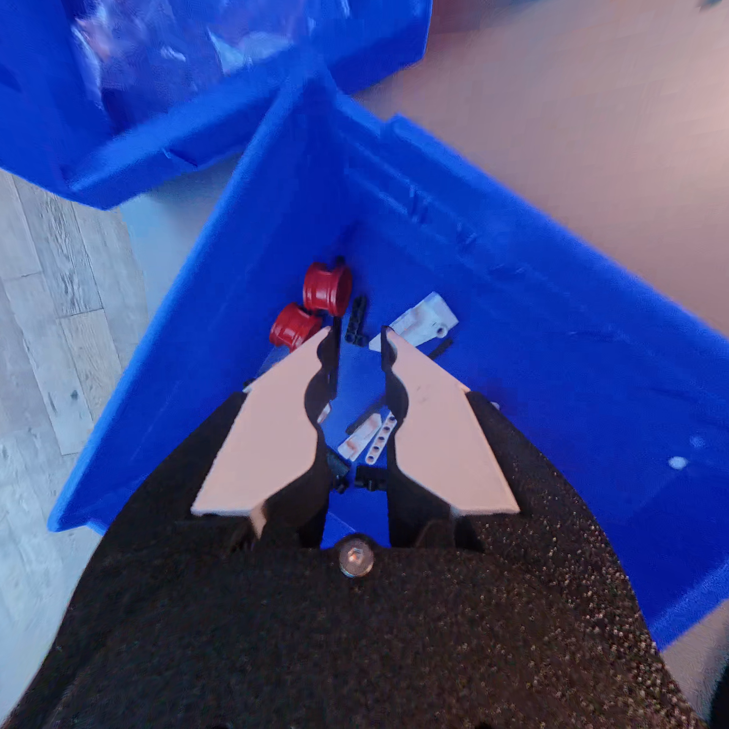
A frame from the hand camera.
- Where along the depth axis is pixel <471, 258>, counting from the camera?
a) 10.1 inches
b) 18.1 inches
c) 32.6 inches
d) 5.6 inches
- d) 5.6 inches
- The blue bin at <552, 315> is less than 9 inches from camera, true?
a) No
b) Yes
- b) Yes
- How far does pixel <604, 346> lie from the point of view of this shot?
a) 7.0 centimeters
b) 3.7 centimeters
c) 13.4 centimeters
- c) 13.4 centimeters
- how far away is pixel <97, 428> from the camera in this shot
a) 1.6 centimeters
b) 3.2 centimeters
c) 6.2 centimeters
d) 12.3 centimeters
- d) 12.3 centimeters
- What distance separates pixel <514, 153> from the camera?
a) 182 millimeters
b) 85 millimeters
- a) 182 millimeters
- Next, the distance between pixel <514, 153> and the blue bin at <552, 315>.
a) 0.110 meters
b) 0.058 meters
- a) 0.110 meters
